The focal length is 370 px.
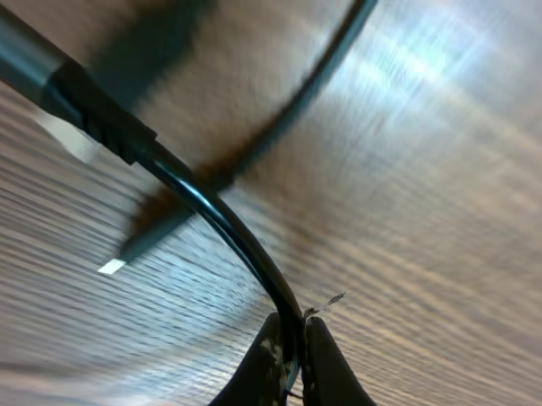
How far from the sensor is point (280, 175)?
10.1 centimetres

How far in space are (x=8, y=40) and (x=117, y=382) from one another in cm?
11.8

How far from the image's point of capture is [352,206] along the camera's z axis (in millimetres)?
106

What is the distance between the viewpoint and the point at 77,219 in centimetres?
10.6

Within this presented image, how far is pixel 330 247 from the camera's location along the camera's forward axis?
0.112m

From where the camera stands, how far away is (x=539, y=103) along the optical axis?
9.3 centimetres

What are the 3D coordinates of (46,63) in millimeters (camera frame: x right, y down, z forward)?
(-38, -24, 65)

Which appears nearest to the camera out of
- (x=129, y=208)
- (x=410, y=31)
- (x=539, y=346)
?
(x=410, y=31)

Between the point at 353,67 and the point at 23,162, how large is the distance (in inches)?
3.45

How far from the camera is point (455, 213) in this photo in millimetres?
107

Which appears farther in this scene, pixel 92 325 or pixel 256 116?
pixel 92 325

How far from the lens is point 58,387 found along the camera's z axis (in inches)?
5.38

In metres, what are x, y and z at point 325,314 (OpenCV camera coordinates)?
(0.019, 0.038, 0.124)

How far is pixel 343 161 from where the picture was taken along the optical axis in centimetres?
10.0

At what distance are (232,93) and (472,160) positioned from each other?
0.069 metres

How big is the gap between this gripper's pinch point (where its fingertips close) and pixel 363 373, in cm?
6.1

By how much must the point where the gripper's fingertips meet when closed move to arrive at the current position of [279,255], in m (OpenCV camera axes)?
(-0.004, -0.018, 0.018)

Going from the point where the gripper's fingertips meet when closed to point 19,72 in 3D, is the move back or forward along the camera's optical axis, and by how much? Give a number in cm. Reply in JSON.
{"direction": "back", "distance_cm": 3.0}

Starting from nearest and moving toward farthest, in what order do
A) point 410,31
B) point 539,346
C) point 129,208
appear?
point 410,31, point 129,208, point 539,346

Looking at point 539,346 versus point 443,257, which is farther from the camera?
point 539,346

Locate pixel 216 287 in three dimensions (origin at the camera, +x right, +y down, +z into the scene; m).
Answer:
(-0.017, 0.027, 0.118)

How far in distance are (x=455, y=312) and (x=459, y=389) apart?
4.4 cm

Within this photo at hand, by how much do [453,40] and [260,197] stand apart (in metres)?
0.064

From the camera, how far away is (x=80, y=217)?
0.348 ft

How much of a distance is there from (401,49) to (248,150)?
0.150ft

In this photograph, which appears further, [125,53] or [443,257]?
[443,257]

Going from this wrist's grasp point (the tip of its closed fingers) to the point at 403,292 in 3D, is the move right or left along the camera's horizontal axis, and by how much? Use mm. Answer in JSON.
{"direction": "right", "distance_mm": 38}
